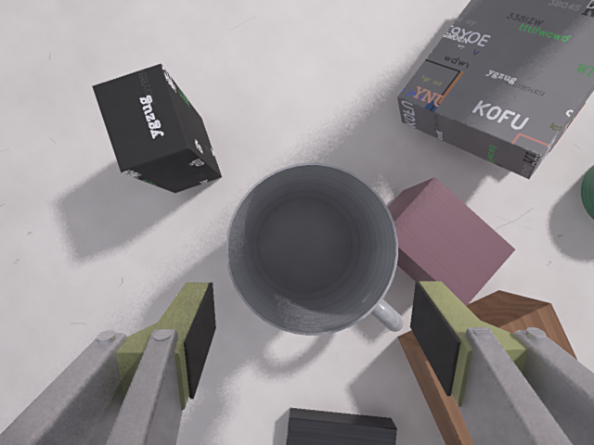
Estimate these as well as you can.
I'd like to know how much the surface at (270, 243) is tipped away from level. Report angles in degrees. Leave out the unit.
0
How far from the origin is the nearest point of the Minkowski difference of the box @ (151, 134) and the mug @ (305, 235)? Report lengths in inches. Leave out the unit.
1.5
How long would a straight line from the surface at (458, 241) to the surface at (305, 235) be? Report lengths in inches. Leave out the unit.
4.1
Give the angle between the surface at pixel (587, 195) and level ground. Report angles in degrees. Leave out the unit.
90
